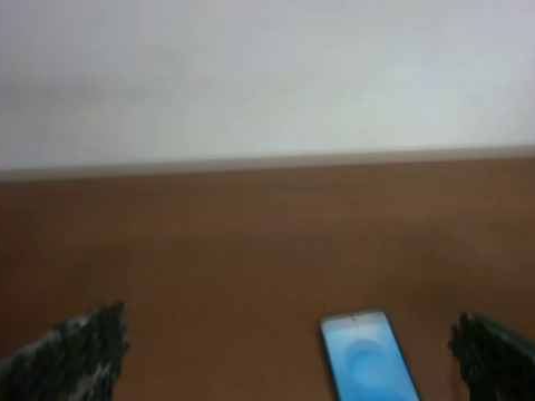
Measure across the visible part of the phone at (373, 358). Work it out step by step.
True span ~ 7.2 cm
Endpoints: (332, 369), (399, 352)
Span in pixels = sqrt((399 - 332)**2 + (369 - 352)**2) = 69 px
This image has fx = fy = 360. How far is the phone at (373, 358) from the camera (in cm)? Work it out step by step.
Depth = focal length * true span / span in pixels = 360 * 7.2 / 69 = 37.6 cm
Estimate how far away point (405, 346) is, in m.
0.381
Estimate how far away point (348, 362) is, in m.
0.359
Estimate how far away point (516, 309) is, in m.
0.422
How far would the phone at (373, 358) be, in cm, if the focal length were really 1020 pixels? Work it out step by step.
Depth = focal length * true span / span in pixels = 1020 * 7.2 / 69 = 106.4 cm
